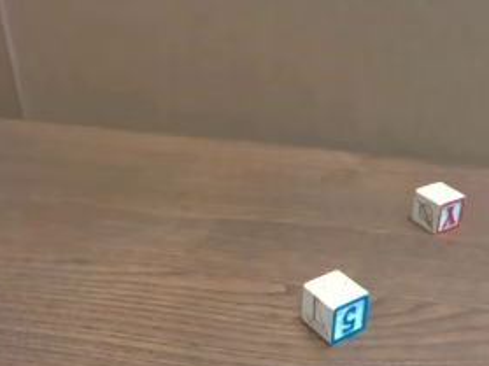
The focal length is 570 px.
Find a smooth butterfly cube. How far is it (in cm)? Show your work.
Pixel: (333, 298)
Edges: (310, 280), (362, 332)
Apparent span = sqrt((362 - 310)^2 + (332 - 280)^2) = 74 px
True span: about 4.7 cm
Distance from the camera = focal length * true span / apparent span = 570 * 4.7 / 74 = 36.2 cm
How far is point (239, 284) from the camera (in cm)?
40.5
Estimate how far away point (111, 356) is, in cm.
33.9
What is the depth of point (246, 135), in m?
0.669
